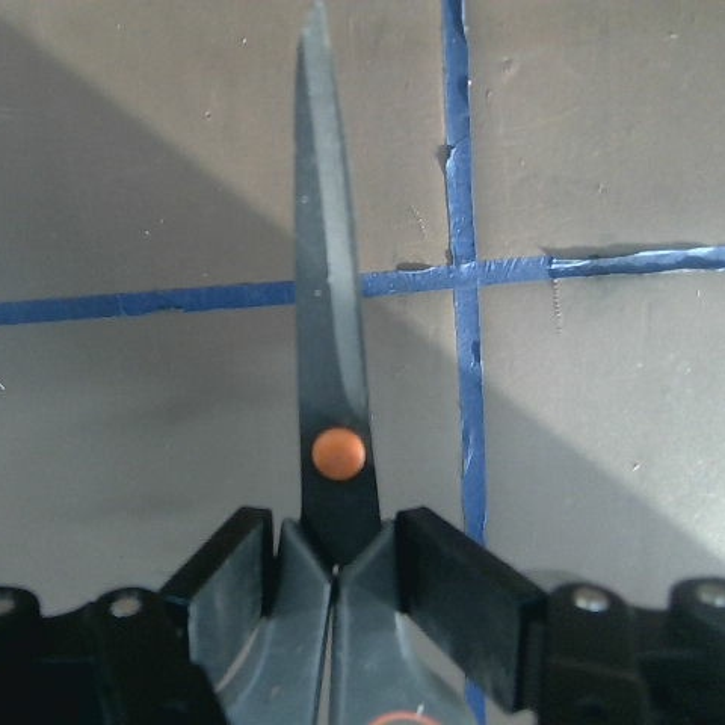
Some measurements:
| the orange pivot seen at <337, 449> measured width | 1.1 cm |
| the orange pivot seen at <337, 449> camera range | 14.4 cm |
